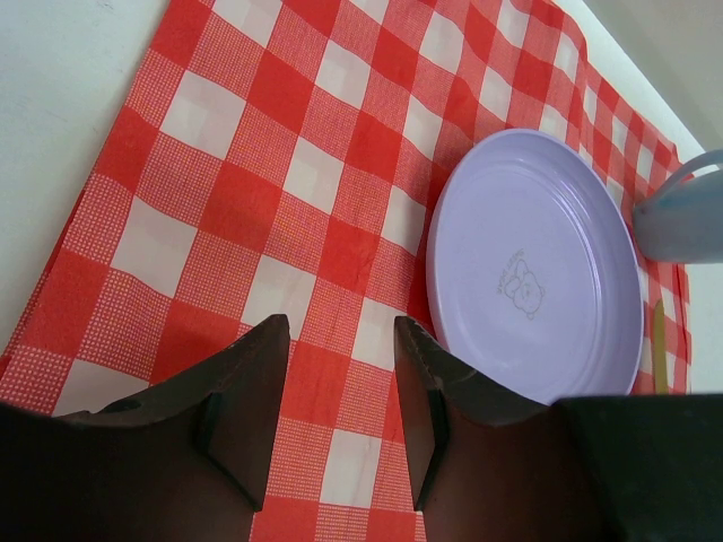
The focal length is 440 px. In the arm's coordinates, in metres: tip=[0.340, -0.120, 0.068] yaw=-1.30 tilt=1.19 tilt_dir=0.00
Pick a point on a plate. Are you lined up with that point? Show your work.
Plate: pixel (536, 302)
Where the gripper would land if lowered straight down: (279, 337)
Offset right in the picture ≈ 0.181 m
Offset up in the picture ≈ 0.031 m
Picture right, in the arm's axes = (cos(yaw), sin(yaw)) = (cos(-1.30), sin(-1.30)) = (0.267, -0.964)
Picture up, in the arm's axes = (-sin(yaw), cos(yaw)) = (0.964, 0.267)
Move = offset right · picture right + offset up · picture up = 0.181 · (0.267, -0.964) + 0.031 · (0.964, 0.267) = (0.078, -0.166) m
Goal = tip + move = (0.340, -0.120) + (0.078, -0.166) = (0.418, -0.286) m
Distance to move = √(0.078² + (-0.166)²) = 0.183 m
Lined up (within 0.02 m)? 0.183 ≥ 0.02, so no
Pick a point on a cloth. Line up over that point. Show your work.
Cloth: pixel (289, 136)
Where the gripper would land if lowered straight down: (279, 337)
Offset right in the picture ≈ 0.000 m
Offset up in the picture ≈ 0.097 m
Picture right, in the arm's axes = (cos(yaw), sin(yaw)) = (cos(-1.30), sin(-1.30)) = (0.267, -0.964)
Picture up, in the arm's axes = (-sin(yaw), cos(yaw)) = (0.964, 0.267)
Move = offset right · picture right + offset up · picture up = 0.000 · (0.267, -0.964) + 0.097 · (0.964, 0.267) = (0.094, 0.026) m
Goal = tip + move = (0.340, -0.120) + (0.094, 0.026) = (0.434, -0.094) m
Distance to move = √(0.094² + 0.026²) = 0.098 m
Lined up already (within 0.02 m)? 0.098 ≥ 0.02, so no
